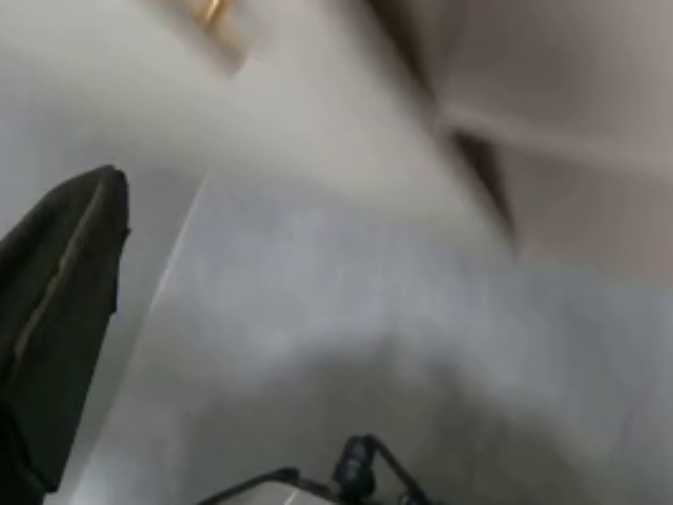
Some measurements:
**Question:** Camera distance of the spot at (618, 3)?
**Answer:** approximately 47.7 cm

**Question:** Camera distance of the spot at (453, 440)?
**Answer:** approximately 84.7 cm

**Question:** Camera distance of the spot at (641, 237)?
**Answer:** approximately 70.1 cm

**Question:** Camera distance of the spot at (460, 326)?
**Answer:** approximately 86.5 cm

